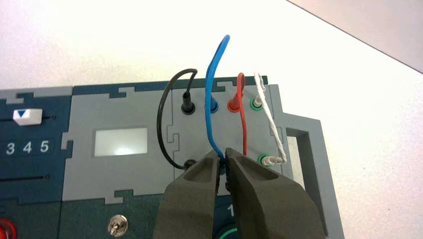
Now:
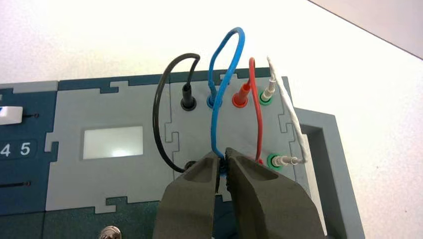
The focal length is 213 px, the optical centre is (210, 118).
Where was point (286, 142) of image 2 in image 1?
[274, 143]
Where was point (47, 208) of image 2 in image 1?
[63, 199]
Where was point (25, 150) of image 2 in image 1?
[44, 148]
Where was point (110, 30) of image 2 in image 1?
[118, 37]
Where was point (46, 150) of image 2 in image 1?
[62, 147]
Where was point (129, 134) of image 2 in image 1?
[135, 134]
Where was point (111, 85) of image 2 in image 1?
[120, 90]
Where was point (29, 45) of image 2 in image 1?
[43, 50]
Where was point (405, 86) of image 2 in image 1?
[393, 92]
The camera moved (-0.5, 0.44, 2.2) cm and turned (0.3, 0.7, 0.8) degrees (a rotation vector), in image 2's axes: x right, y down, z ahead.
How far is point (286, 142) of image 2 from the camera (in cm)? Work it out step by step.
Match in image 1: (274, 143)
Lens distortion: small
Corrected for the turn = (274, 143) rotated by (-0.3, -0.7, -0.8) degrees = (272, 143)
Parallax in x = 272 - 286 = -14 px
Pixels from centre = 272 - 210 = 62 px
Depth = (focal length · move right - pixels from centre · move ahead) / parallax = (213 · (-0.5) - 62 · 2.2) / (-14) = (-106.5 - 136.4) / (-14) = -242.9 / (-14) = 17.4 cm
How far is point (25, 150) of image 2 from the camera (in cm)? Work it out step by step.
Match in image 1: (44, 148)
Lens distortion: small
Corrected for the turn = (44, 148) rotated by (-0.3, -0.7, -0.8) degrees = (40, 152)
Parallax in x = 40 - 25 = 15 px
Pixels from centre = 40 - 210 = -170 px
Depth = (focal length · move right - pixels from centre · move ahead) / parallax = (213 · (-0.5) - (-170) · 2.2) / 15 = (-106.5 - (-374)) / 15 = 267.5 / 15 = 17.8 cm
